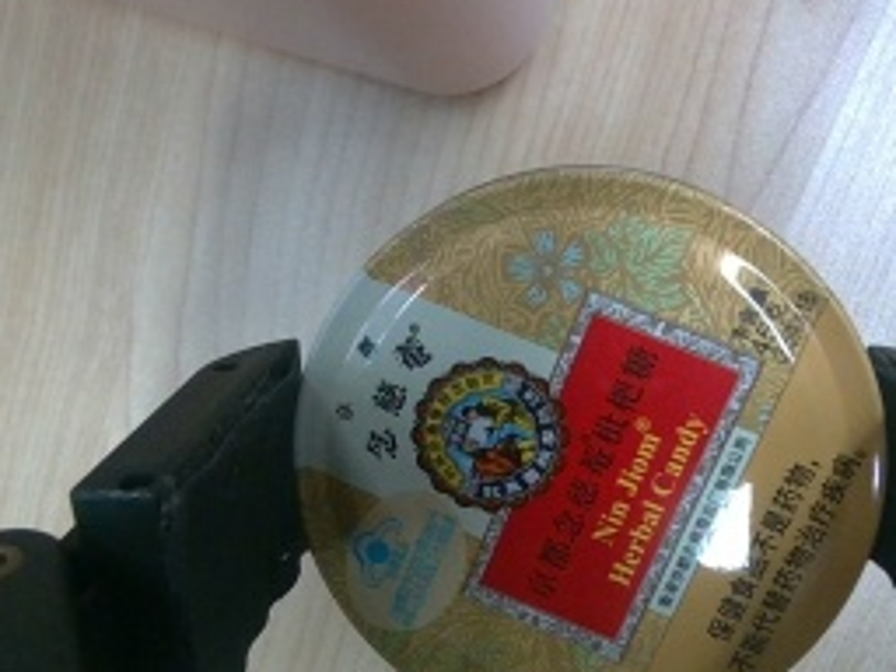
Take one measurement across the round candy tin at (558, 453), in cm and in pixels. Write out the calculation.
Real size ≈ 6.7 cm
Edge pixels: (299, 453), (880, 453)
Apparent size = 880 - 299 = 581 px
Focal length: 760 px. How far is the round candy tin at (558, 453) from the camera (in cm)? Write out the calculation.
Depth = focal length × real size / apparent size = 760 × 6.7 / 581 = 8.8 cm
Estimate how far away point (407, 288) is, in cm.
8.5
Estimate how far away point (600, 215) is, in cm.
8.2
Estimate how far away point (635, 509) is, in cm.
8.6
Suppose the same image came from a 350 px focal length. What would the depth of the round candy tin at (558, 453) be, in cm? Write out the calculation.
Depth = focal length × real size / apparent size = 350 × 6.7 / 581 = 4.0 cm
